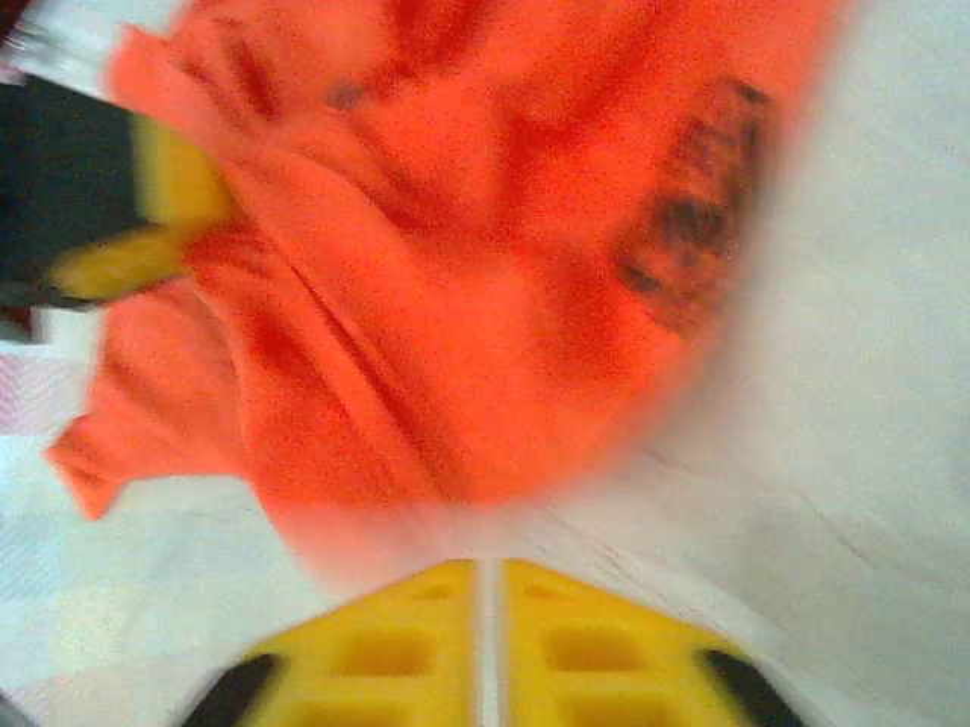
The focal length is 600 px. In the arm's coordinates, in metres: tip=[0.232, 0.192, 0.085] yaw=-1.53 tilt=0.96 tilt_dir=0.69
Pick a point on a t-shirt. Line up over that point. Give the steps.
T-shirt: pixel (455, 303)
Spot straight below the gripper: (668, 564)
Error right in the picture ≈ -0.049 m
Error up in the picture ≈ 0.071 m
Picture right, in the arm's axes = (cos(yaw), sin(yaw)) = (cos(-1.53), sin(-1.53)) = (0.041, -0.999)
Picture up, in the arm's axes = (-sin(yaw), cos(yaw)) = (0.999, 0.041)
Move = error right × picture right + error up × picture up = -0.049 × (0.041, -0.999) + 0.071 × (0.999, 0.041) = (0.069, 0.052) m
New position = tip + move = (0.232, 0.192) + (0.069, 0.052) = (0.301, 0.244) m
Distance to move = √(0.069² + 0.052²) = 0.086 m
Lined up to begin with (within 0.02 m)? 0.086 ≥ 0.02, so no
